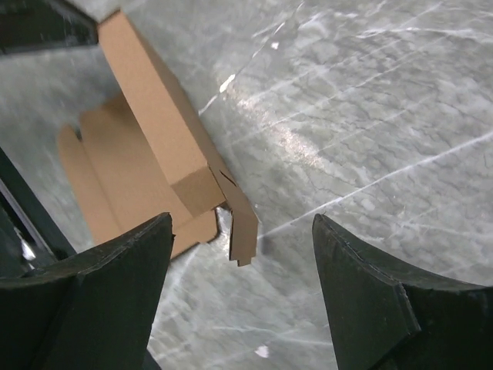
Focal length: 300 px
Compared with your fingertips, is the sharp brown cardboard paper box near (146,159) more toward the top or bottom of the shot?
The sharp brown cardboard paper box near (146,159) is closer to the top edge than the fingertips.
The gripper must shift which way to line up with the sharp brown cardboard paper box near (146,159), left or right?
I'd say left.
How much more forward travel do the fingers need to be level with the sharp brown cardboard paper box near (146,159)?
10.5 centimetres in the pointing direction.
